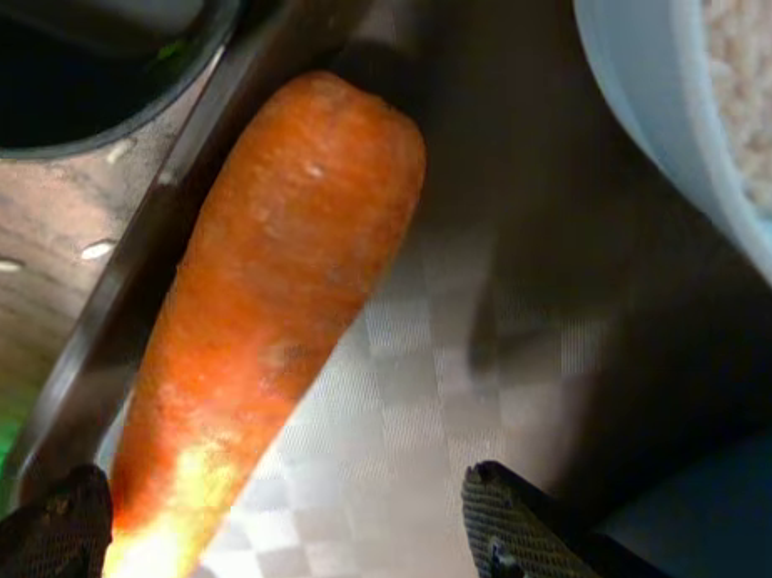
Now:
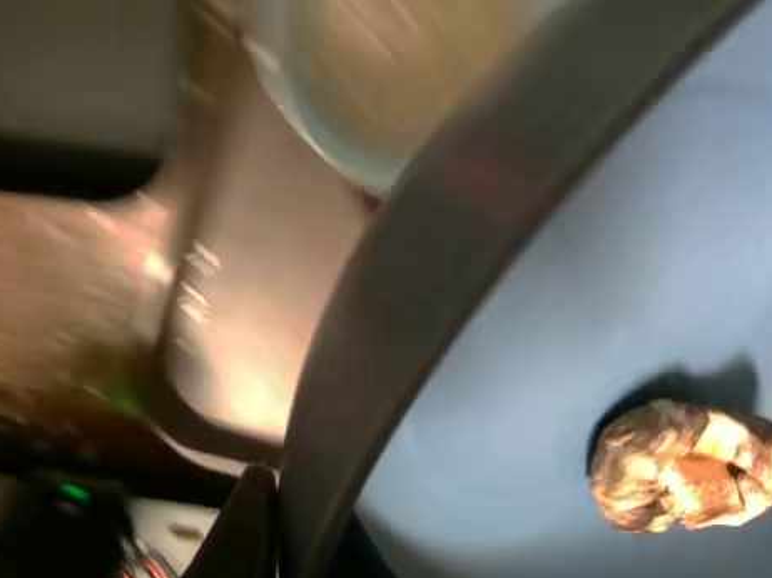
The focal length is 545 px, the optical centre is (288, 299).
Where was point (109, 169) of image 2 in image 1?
[37, 29]
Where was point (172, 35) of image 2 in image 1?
out of view
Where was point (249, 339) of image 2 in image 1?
[263, 464]
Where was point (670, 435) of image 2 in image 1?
out of view
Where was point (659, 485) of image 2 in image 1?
out of view
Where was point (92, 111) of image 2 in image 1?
out of view
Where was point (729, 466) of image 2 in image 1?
out of view
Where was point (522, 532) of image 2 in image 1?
out of view
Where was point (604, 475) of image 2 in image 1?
out of view
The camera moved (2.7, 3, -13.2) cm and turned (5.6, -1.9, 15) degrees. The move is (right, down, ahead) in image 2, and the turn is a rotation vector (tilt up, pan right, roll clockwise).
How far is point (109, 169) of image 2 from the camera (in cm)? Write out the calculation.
Match in image 1: (37, 29)
Lens distortion: small
Without the rotation = (37, 29) rotated by (-5.6, 1.9, -15) degrees = (16, 162)
Disparity in x = 16 - 109 = -93 px
Pixels from centre = 16 - 288 = -272 px
Depth = (focal length · move right - pixels from centre · move ahead) / disparity = (545 · 2.7 - (-272) · (-13.2)) / (-93) = (1471.5 - 3590.4) / (-93) = -2118.9 / (-93) = 22.8 cm
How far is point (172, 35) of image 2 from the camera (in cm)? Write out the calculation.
Match in image 1: out of view, so can't triangulate
Depth by eye ≈ 20.7 cm
